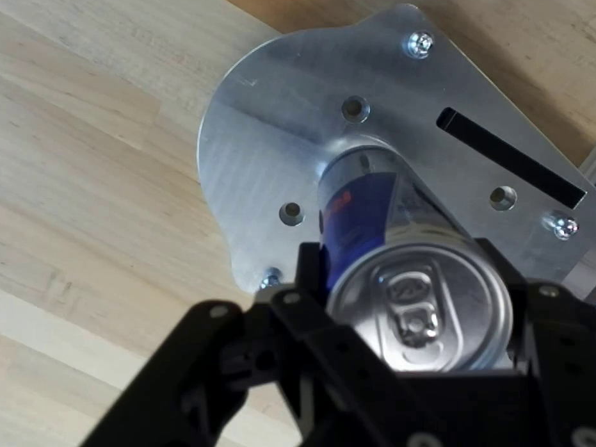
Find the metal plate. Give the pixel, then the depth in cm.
column 438, row 164, 27.2 centimeters

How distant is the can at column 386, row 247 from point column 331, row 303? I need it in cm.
Around 2.2 centimeters.

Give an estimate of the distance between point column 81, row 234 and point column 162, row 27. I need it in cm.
Around 13.9 centimeters.

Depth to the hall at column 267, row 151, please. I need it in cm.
Not in frame.

